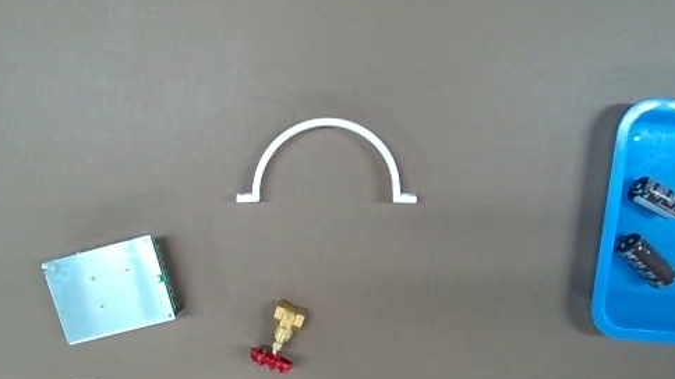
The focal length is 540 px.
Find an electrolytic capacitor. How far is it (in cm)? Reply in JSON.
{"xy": [635, 250], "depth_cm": 58.2}
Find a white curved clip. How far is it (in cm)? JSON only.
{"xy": [328, 123], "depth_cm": 58.4}
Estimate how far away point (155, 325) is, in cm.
64.4
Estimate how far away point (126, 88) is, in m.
0.608
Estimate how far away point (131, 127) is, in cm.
61.4
